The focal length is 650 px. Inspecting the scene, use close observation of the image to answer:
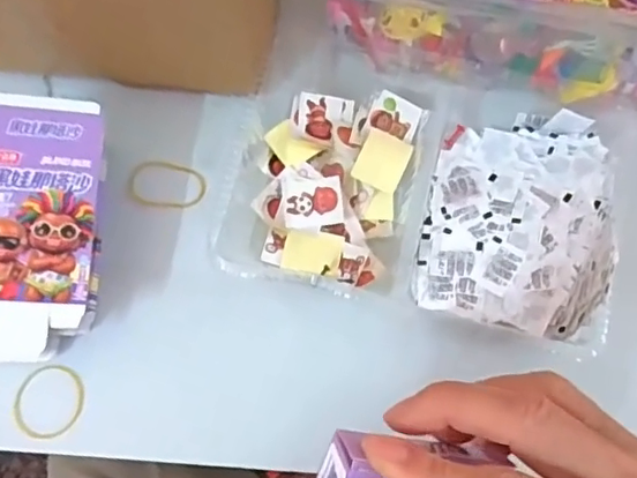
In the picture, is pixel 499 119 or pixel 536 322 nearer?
pixel 536 322

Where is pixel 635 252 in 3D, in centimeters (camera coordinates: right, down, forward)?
(20.9, 0.9, 43.2)

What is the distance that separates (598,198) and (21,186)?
1.114 feet

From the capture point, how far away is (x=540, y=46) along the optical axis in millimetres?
407

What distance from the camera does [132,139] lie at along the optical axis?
46.1cm

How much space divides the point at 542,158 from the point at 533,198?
3.0 cm

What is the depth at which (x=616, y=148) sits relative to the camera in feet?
1.488

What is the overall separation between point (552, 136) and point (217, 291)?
0.243 metres

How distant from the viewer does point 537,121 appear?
43.4cm

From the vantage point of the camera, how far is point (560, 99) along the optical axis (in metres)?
0.454

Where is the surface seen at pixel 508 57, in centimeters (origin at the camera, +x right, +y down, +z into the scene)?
(11.9, -11.4, 41.0)

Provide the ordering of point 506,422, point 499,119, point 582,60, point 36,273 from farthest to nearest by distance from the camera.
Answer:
point 499,119 > point 582,60 > point 36,273 > point 506,422

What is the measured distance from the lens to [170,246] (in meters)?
0.434

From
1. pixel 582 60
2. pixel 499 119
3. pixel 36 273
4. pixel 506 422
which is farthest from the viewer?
pixel 499 119

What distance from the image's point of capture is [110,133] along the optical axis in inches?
18.25

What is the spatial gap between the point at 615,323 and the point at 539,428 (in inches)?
9.86

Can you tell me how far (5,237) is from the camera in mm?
373

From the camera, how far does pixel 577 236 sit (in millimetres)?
391

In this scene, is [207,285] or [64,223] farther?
[207,285]

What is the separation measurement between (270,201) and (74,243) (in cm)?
12.2

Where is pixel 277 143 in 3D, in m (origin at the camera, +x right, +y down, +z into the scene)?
(-0.027, -0.062, 0.428)

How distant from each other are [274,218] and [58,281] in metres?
0.135

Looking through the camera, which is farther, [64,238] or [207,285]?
[207,285]
